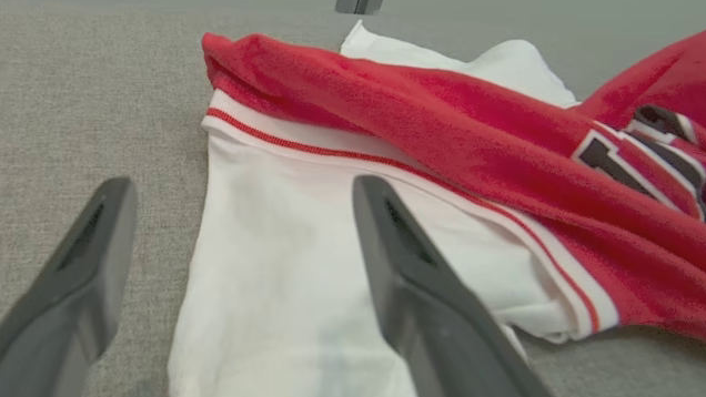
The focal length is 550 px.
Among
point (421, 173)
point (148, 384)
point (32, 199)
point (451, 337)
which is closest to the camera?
point (451, 337)

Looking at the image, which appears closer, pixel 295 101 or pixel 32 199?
pixel 32 199

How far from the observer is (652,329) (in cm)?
21.0

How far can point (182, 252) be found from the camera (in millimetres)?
179

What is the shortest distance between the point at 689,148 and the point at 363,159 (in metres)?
0.12

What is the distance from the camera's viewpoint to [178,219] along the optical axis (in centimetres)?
18.8

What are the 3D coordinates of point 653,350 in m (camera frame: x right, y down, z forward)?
(0.096, 0.049, 0.204)

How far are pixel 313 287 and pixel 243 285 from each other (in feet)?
0.07

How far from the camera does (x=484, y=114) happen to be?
21.9 cm

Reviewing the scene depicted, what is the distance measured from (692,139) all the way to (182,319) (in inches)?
7.39

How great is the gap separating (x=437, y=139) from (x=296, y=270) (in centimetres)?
6.8

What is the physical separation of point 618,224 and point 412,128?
71 millimetres

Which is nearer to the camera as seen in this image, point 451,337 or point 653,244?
point 451,337

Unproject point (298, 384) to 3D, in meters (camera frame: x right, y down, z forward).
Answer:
(-0.015, 0.049, 0.154)

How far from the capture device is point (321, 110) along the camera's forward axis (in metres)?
0.21

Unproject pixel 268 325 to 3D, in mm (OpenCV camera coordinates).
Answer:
(-24, 36, 163)

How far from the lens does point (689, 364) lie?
0.20 meters

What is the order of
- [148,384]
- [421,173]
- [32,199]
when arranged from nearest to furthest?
[148,384]
[32,199]
[421,173]

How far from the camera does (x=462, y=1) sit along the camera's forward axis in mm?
729

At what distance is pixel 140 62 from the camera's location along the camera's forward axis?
259mm

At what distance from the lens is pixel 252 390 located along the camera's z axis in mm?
149

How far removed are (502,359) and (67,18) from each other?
0.31m
